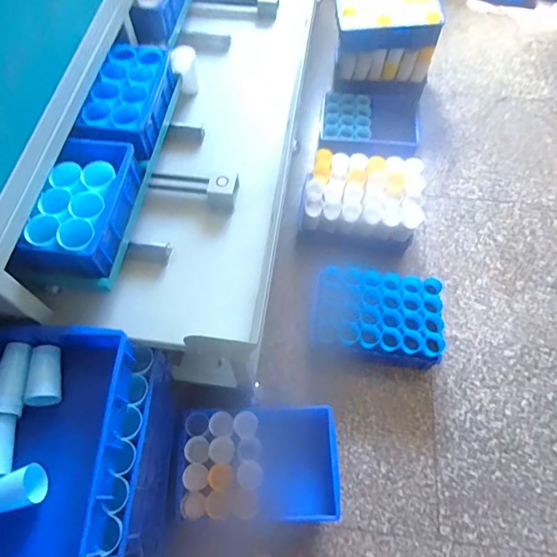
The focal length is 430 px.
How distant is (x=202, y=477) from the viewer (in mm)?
1120

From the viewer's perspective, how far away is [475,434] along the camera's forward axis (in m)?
1.306

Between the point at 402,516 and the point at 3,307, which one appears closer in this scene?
the point at 3,307

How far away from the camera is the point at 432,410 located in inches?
52.82

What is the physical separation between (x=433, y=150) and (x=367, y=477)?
124.4cm

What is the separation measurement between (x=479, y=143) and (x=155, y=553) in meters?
1.798

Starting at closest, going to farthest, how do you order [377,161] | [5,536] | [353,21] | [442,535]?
1. [5,536]
2. [442,535]
3. [377,161]
4. [353,21]

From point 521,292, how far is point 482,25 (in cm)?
135.0

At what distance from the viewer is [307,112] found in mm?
1882

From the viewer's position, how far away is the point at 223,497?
112.6 centimetres

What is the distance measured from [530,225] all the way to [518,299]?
1.032ft

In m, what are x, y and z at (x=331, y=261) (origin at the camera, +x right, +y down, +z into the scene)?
(0.181, -0.059, 1.462)

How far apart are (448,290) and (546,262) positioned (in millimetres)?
377

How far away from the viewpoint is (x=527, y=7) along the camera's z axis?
2006 millimetres

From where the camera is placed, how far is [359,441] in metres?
1.296

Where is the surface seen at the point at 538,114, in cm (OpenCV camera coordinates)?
(108.9, -68.7, 181.0)

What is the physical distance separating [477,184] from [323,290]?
79.9 centimetres

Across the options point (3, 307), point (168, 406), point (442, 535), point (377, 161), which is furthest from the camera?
point (377, 161)

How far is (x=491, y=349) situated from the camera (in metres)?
1.426

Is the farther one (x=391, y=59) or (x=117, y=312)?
(x=391, y=59)

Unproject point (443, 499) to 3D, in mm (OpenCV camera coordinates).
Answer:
(471, 631, 1236)

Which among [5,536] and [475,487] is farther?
[475,487]

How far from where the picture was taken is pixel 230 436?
3.811ft
